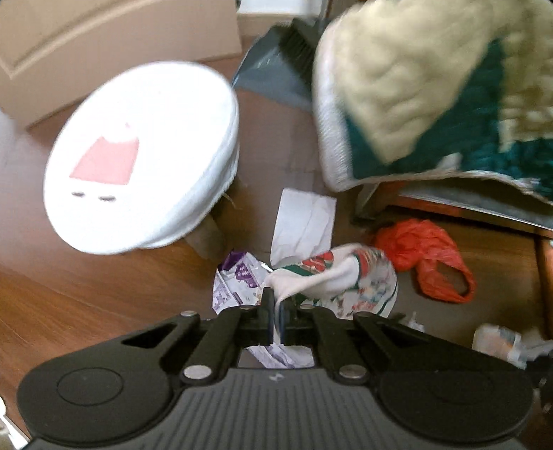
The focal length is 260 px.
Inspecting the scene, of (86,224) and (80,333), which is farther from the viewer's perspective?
(80,333)

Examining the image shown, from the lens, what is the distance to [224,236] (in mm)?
401

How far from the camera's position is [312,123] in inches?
18.28

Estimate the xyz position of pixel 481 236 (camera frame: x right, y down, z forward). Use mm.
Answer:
(375, 19, 379)

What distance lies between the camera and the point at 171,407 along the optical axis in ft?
0.146

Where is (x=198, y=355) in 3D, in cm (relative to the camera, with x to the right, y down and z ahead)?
(-2.2, 3.7, 6.6)

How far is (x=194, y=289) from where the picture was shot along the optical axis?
37.3 cm

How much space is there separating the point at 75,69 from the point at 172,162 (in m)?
0.573

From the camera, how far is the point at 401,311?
1.147ft

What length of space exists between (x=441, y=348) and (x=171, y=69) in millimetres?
388

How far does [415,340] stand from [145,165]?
0.264 metres

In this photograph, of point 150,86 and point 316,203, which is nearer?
point 150,86

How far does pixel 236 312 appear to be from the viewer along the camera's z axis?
0.101 meters

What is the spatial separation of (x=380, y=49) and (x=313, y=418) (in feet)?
0.430

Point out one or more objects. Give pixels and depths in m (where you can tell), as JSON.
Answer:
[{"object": "orange plastic bag", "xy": [430, 257], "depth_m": 0.355}, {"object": "white paper sheet", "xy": [303, 221], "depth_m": 0.404}, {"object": "purple-printed wrapper", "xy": [236, 282]}, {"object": "grey dustpan", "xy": [278, 69], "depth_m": 0.504}]

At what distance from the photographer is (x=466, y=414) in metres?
0.034

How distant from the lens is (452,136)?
0.448ft

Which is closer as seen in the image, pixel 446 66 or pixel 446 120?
pixel 446 66
